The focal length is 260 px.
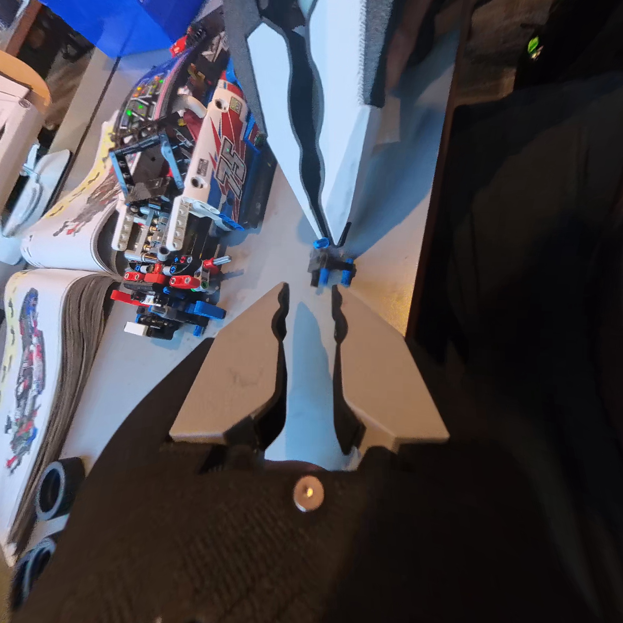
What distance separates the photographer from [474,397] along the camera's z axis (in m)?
0.192

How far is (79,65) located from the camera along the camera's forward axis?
2.928 m

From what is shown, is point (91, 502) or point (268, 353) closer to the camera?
point (91, 502)

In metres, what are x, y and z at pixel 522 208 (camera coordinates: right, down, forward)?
(0.164, -0.080, 0.203)

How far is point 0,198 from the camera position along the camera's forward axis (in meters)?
0.368

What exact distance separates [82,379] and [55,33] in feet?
6.978

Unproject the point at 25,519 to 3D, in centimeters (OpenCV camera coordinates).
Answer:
(-24.9, 18.1, 22.7)

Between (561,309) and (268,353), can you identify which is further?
(561,309)

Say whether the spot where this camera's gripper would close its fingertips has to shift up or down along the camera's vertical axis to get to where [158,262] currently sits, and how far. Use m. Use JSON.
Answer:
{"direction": "up", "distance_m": 0.023}

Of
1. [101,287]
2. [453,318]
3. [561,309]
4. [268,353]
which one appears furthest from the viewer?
[101,287]

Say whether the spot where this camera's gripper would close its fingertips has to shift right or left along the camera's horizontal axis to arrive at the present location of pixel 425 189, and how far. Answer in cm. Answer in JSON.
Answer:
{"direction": "right", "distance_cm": 6.7}

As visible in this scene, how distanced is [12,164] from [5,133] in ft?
0.131

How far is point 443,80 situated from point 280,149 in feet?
0.387

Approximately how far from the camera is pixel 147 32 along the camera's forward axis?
0.371 metres

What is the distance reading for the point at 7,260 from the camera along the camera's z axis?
0.458m

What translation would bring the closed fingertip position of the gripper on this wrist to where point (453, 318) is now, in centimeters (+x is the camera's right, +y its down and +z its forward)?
(11.9, 2.1, 6.6)

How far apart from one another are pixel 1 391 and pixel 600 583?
55.2 cm

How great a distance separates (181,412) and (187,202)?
162 mm

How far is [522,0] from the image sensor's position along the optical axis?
855 mm

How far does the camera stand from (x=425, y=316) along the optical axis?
0.756 ft

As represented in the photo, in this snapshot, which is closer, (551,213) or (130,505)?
(130,505)

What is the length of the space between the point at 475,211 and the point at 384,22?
0.566 ft

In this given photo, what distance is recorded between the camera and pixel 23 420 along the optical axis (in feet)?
0.847

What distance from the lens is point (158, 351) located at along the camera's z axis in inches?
8.63

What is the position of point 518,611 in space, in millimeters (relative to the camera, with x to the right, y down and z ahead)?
(30, 43, 38)

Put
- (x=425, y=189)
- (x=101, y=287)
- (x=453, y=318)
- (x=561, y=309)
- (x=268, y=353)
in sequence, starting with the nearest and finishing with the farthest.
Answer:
1. (x=268, y=353)
2. (x=425, y=189)
3. (x=561, y=309)
4. (x=453, y=318)
5. (x=101, y=287)

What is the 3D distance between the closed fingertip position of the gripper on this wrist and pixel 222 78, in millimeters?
172
